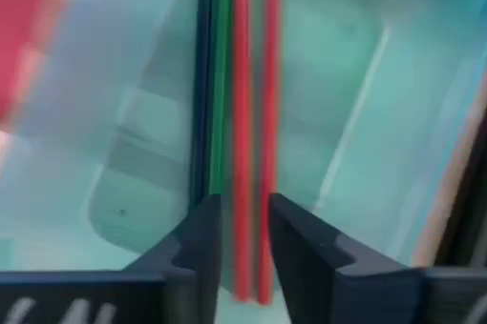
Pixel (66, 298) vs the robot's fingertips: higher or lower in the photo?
Pixel (66, 298) is lower in the photo.

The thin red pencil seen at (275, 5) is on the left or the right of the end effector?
The answer is right.

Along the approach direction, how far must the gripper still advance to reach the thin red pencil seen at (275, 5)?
3.2 in from the fingertips.

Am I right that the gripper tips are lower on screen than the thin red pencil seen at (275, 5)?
Yes.

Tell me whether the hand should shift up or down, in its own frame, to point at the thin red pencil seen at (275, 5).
Move up.

